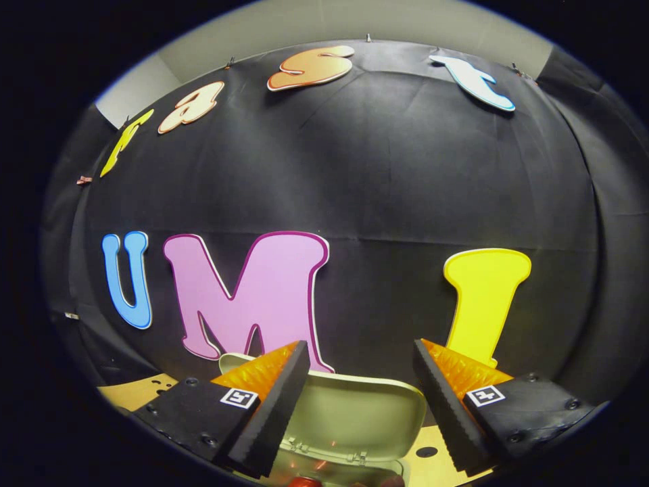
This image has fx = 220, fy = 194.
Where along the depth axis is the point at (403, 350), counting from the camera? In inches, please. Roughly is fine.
11 inches

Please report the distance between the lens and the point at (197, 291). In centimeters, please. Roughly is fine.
35 centimeters

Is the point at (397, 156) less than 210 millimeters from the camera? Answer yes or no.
no

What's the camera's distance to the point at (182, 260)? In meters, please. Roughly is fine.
0.36 meters

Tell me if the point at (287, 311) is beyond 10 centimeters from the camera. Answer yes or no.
yes

